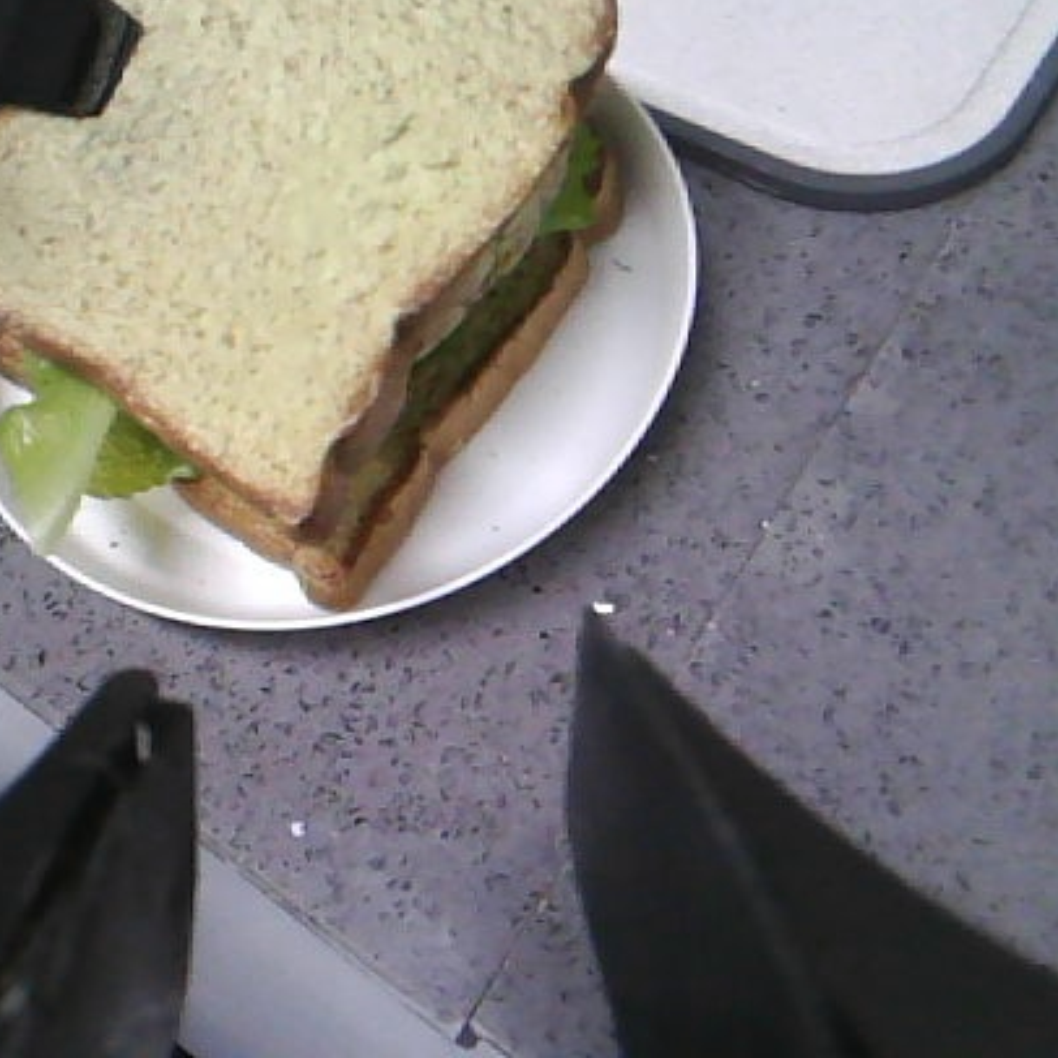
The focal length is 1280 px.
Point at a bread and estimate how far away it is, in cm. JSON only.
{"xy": [324, 147], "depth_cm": 26.0}
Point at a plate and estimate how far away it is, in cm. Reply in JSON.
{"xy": [574, 418], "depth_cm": 29.2}
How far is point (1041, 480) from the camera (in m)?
0.277
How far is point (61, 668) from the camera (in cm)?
29.2
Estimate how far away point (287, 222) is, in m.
0.254
